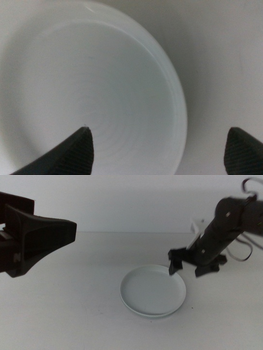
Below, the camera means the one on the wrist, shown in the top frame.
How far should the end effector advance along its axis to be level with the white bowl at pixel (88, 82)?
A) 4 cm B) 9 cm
B) 9 cm
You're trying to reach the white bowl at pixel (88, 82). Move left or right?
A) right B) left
B) left
